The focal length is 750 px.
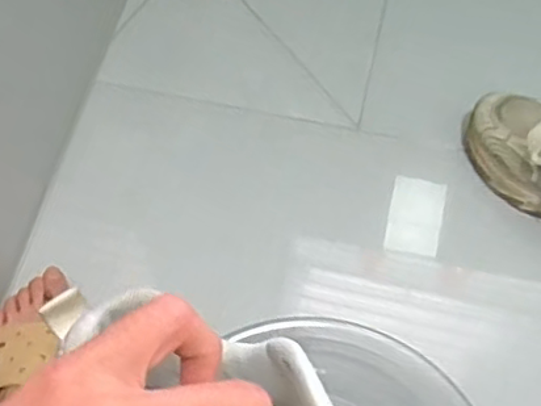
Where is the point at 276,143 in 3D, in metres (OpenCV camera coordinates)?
(0.005, -0.072, 0.946)

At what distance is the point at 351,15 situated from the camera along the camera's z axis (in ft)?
3.445

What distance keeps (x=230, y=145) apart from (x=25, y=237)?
10.89 inches

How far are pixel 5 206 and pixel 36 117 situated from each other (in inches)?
4.44

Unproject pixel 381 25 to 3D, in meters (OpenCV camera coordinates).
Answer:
(0.145, -0.234, 1.041)

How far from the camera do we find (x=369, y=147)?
964 mm

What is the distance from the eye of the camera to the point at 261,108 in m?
0.952

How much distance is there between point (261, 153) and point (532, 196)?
31.7cm

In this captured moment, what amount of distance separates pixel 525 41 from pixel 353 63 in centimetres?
25.4

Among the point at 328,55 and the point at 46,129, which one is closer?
the point at 46,129

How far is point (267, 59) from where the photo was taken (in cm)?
99.8

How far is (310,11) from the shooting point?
1056mm

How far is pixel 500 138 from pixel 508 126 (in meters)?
0.017

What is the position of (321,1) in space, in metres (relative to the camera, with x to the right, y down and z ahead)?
(0.066, -0.273, 1.064)

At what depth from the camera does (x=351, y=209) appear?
981mm

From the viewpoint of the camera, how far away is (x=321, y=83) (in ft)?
3.211

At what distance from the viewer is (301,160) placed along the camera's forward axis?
3.121ft

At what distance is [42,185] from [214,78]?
25.8cm

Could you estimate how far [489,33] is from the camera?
3.531 ft
